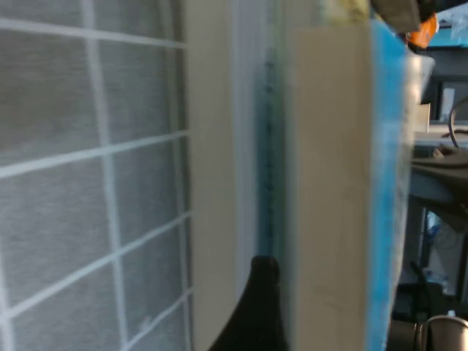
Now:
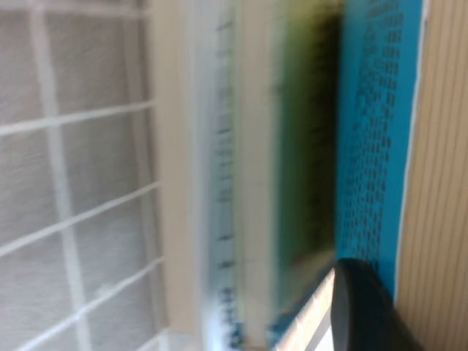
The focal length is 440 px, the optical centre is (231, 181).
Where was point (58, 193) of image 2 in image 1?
[109, 223]
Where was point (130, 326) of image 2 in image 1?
out of view
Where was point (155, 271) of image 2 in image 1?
[186, 303]
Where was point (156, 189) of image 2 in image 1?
[189, 218]
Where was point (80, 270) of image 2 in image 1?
[126, 303]
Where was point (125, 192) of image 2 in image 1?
[164, 221]
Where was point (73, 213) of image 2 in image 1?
[122, 244]
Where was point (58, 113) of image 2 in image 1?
[111, 142]
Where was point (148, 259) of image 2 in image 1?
[182, 290]
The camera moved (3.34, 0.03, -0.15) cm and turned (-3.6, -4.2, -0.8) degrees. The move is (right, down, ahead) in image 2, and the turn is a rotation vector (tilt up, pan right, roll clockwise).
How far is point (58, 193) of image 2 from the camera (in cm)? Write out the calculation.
Match in image 1: (109, 223)
Lens distortion: small
With the camera's turn undone = (109, 223) rotated by (3.6, 4.2, 0.8) degrees = (143, 193)
Parallax in x = 143 - 58 = 85 px
Pixels from centre = 143 - 231 = -88 px
Depth = (focal length * move right - pixels from centre * move ahead) / parallax = (440 * 3.34 - (-88) * (-0.15)) / 85 = (1469.6 - 13.2) / 85 = 1456.4 / 85 = 17.1 cm
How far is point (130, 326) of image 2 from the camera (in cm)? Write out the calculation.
Match in image 1: out of view, so can't triangulate
Depth ~ 21.5 cm
